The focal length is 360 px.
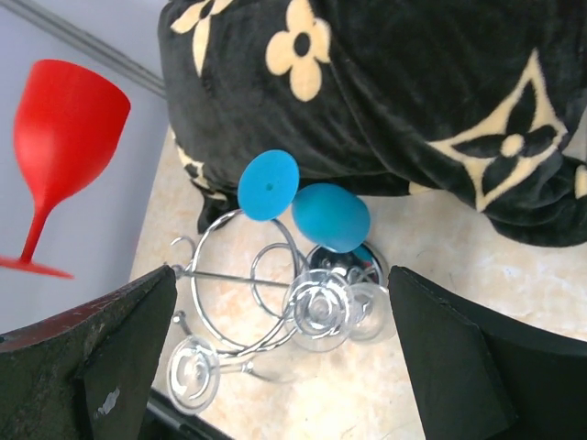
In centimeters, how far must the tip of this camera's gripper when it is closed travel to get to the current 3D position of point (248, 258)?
53.5

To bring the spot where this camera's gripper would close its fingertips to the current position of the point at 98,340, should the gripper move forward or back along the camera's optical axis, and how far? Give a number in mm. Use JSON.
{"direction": "back", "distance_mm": 62}

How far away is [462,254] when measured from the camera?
1.537ft

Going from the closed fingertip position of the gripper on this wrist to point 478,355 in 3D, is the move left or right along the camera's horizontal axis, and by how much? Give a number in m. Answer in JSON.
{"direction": "right", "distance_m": 0.046}

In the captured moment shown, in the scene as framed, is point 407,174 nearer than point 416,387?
No

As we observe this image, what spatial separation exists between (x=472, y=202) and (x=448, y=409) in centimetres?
35.9

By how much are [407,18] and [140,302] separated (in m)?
0.35

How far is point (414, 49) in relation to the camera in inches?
13.43

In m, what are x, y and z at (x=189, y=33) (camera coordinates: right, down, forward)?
(-0.153, -0.278, 0.523)

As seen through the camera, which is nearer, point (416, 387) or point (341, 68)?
point (416, 387)

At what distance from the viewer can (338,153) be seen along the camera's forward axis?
0.47m

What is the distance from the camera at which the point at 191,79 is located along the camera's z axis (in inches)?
20.68

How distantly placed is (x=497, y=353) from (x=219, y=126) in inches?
19.83

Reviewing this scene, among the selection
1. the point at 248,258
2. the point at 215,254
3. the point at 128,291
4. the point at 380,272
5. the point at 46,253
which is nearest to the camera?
the point at 128,291

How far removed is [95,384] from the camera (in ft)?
0.28

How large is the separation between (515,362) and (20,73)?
3.106 ft

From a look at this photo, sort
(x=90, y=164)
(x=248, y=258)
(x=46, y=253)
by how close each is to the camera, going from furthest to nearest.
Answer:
(x=46, y=253), (x=248, y=258), (x=90, y=164)

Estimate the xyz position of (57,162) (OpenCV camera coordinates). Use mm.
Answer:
(-189, -48, 285)

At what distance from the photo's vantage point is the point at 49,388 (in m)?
0.07

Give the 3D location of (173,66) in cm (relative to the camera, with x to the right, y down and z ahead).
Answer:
(-18.6, -24.4, 55.6)

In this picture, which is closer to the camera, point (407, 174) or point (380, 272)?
point (407, 174)

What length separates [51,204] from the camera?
294 mm

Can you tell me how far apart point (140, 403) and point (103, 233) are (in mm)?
883

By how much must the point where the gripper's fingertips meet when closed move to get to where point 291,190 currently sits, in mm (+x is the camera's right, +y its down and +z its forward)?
(2, -51, 194)

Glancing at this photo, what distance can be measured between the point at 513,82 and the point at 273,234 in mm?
432

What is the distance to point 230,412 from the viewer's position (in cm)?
62.5

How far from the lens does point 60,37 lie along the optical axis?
2.508 feet
